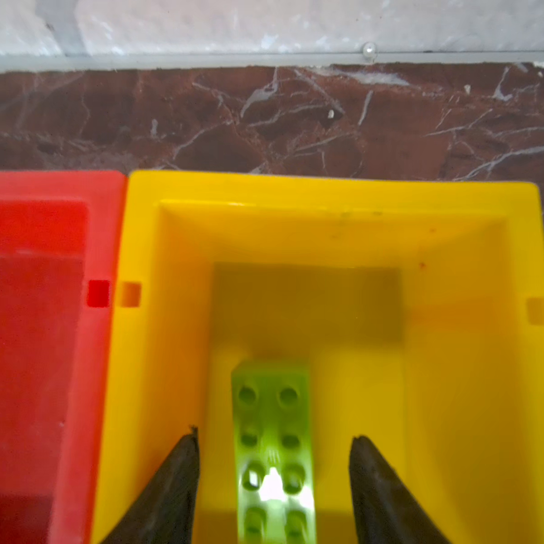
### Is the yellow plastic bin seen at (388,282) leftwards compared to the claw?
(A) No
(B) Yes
(A) No

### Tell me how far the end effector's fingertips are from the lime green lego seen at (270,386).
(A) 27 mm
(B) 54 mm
(A) 27 mm

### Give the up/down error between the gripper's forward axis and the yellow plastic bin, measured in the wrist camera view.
13 mm up

